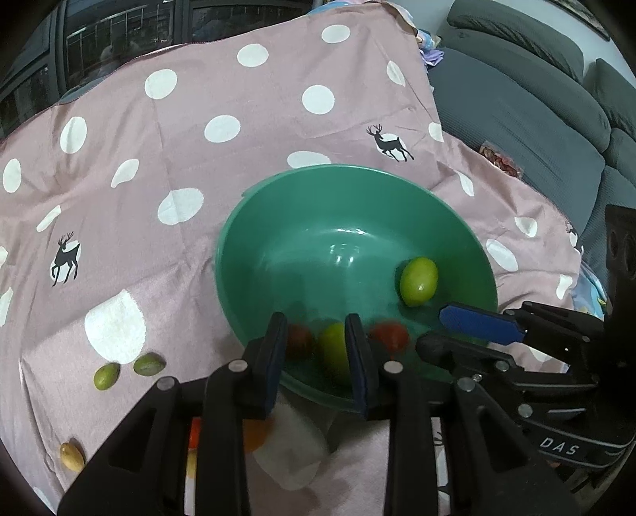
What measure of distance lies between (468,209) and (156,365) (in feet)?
1.61

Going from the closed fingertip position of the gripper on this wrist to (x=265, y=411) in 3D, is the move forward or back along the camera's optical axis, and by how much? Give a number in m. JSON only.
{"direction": "back", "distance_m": 0.065}

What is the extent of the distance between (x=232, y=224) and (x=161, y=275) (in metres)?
0.09

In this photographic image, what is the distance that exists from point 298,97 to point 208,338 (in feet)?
1.54

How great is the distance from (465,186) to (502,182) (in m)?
0.14

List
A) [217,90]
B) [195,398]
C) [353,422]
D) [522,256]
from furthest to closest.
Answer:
[217,90]
[522,256]
[353,422]
[195,398]

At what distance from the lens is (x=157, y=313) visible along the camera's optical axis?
17.6cm

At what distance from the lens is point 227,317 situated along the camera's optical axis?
0.394 feet

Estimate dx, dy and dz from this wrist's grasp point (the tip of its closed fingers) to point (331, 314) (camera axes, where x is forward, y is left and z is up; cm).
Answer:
(8.1, -1.1, -1.3)

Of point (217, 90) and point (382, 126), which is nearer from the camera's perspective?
point (217, 90)

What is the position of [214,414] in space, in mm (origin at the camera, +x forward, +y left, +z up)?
(54, 30, -44)

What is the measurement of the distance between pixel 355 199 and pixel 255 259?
0.12 metres

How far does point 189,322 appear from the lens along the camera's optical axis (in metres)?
0.17

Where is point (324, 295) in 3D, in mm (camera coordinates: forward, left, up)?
(224, -6, -33)

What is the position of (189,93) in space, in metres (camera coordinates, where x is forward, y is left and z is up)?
(0.343, 0.252, 0.323)

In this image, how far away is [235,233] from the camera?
0.543 ft

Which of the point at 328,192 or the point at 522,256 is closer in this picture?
the point at 328,192

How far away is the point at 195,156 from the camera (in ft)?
1.12

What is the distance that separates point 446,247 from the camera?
8.43 inches

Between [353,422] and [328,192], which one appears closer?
[353,422]

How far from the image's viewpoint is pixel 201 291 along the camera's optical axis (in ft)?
0.59

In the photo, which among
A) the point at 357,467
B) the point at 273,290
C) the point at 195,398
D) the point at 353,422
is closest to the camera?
the point at 195,398

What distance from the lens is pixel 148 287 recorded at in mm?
173

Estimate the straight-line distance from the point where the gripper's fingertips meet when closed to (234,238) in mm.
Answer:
84

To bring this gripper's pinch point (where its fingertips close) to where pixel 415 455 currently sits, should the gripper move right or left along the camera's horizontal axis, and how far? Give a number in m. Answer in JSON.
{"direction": "right", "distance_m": 0.024}

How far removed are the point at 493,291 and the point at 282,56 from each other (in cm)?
55.8

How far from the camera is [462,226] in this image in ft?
0.63
